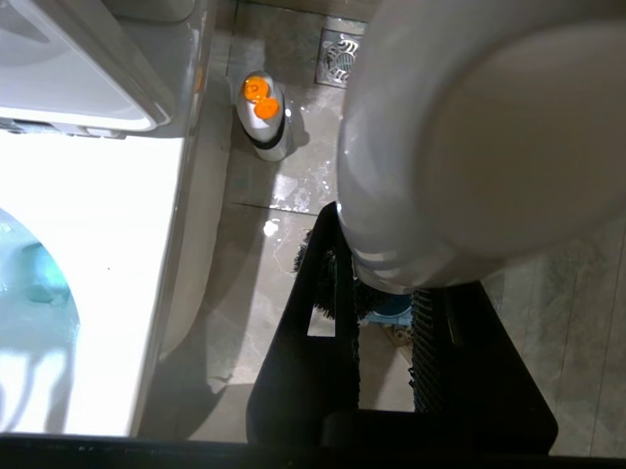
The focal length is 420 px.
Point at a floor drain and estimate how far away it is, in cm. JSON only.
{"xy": [338, 43], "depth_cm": 78.3}
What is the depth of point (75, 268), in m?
0.350
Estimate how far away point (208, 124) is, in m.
0.659
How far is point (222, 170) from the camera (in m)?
0.733
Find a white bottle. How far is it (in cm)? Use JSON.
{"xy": [260, 98], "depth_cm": 50.1}
